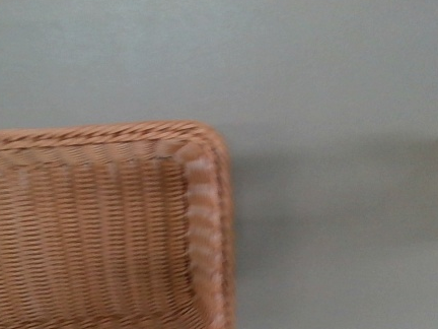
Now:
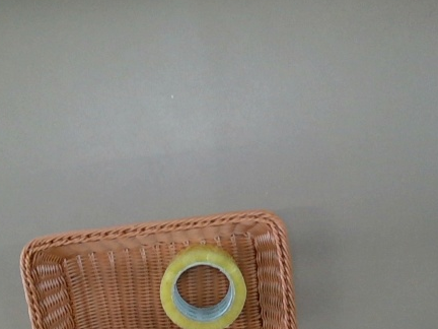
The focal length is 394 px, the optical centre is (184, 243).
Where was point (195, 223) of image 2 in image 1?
[89, 136]
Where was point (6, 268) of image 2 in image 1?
out of view
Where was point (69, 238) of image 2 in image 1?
out of view
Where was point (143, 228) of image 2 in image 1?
[7, 139]
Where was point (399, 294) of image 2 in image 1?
[368, 249]
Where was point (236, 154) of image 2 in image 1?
[164, 33]
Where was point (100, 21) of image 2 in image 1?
out of view
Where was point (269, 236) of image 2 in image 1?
[202, 163]
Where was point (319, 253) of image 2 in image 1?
[273, 190]
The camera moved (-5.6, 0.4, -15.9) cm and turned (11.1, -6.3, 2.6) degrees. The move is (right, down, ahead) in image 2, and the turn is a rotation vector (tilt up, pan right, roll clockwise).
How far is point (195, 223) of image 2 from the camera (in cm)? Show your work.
Match in image 1: (89, 136)
Lens distortion: small
Without the rotation = (89, 136) rotated by (-11.1, 6.3, -2.6) degrees = (133, 219)
Shift in x = 133 - 195 = -62 px
Pixels from centre = 133 - 184 = -51 px
Depth = (focal length · move right - pixels from centre · move ahead) / shift = (394 · (-5.6) - (-51) · (-15.9)) / (-62) = (-2206.4 - 810.9) / (-62) = -3017.3 / (-62) = 48.7 cm
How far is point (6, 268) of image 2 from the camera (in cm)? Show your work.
Match in image 1: out of view, so can't triangulate
Depth by eye ≈ 56.6 cm
